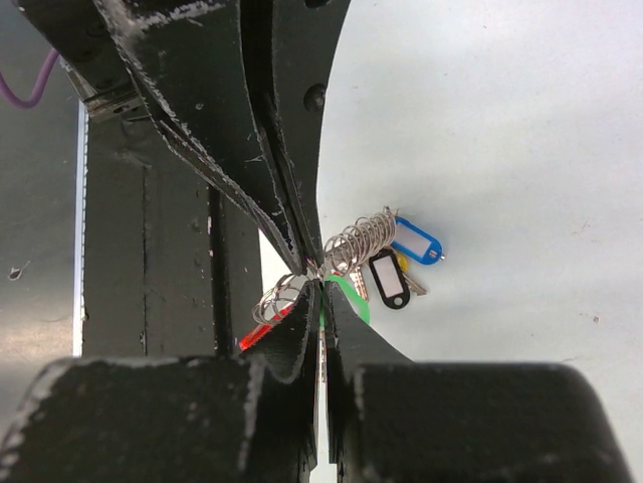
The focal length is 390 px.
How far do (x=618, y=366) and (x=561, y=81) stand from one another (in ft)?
0.745

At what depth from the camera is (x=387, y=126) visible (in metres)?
0.335

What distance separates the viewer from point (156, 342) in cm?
32.3

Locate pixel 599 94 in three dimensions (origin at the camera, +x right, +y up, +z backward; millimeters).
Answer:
(222, 122, -315)

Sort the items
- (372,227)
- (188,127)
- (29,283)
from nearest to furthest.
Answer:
(188,127) → (372,227) → (29,283)

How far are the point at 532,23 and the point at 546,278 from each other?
21.9 cm

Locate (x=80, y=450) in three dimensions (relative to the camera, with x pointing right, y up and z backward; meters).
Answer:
(-0.019, -0.016, -0.030)

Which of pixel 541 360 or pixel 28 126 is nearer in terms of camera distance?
pixel 541 360

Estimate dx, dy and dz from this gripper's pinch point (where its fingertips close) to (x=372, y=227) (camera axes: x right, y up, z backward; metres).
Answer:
(0.032, 0.028, -0.111)

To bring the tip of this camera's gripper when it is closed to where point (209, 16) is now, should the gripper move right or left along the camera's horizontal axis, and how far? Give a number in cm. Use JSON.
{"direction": "left", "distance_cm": 2.0}

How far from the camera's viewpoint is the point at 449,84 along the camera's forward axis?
334 mm

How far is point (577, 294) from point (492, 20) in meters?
0.241

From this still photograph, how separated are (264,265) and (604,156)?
0.933 feet

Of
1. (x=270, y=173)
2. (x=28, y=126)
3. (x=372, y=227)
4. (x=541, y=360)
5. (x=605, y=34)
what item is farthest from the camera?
(x=28, y=126)

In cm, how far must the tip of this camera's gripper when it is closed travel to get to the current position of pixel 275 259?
18.3

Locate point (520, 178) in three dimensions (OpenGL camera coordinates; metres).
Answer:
(0.155, 0.052, -0.311)

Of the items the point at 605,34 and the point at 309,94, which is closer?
the point at 309,94

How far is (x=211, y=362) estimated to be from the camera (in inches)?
1.38

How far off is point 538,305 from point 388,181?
14.9 cm

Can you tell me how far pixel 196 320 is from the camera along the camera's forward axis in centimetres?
32.3

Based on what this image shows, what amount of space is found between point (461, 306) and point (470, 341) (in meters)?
0.027

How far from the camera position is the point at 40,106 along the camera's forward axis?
1.267 feet

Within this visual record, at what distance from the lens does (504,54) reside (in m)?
0.332

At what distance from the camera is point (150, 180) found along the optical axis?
13.85 inches

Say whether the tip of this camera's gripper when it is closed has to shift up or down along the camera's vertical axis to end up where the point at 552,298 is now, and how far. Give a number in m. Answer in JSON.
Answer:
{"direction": "down", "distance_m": 0.024}

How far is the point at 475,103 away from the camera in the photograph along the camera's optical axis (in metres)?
0.328
